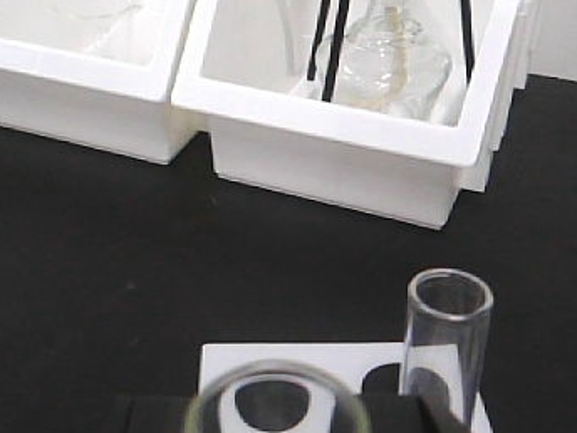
<question>Give me the range from the camera to the point at [111, 133]. Reply in plain English.</question>
<answer>From the lens, the point at [111, 133] is about 0.471 m away.</answer>
<question>Give me the range from the camera to the point at [136, 254]. Reply in plain English.</question>
<answer>From the lens, the point at [136, 254] is about 0.404 m away.</answer>
<question>Give me the range from the camera to the point at [359, 103]. Reply in plain English.</question>
<answer>From the lens, the point at [359, 103] is about 0.464 m away.</answer>
